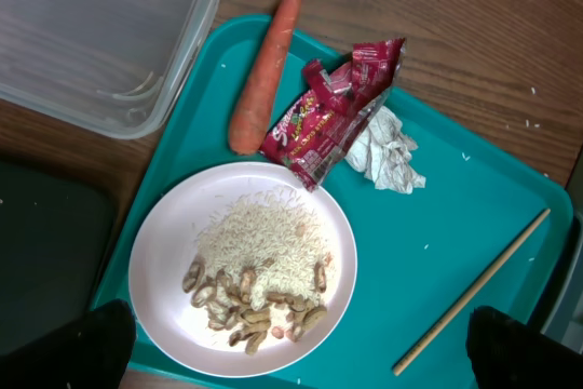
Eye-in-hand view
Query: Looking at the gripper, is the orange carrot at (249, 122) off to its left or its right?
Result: Left
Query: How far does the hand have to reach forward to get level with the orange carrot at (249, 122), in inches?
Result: Roughly 7.4 in
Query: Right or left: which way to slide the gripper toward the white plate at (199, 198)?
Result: Left
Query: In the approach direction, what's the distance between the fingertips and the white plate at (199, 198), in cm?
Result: Roughly 18.0 cm
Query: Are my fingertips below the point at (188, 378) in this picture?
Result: No
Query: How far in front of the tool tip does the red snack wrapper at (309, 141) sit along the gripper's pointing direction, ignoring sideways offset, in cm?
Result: Roughly 20.5 cm
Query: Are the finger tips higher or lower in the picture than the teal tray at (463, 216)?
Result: Lower
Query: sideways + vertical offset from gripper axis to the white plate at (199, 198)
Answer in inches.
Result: 3.2 in to the left, 2.1 in down
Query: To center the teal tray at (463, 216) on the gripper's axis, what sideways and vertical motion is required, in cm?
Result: 16.5 cm to the right, 10.3 cm down
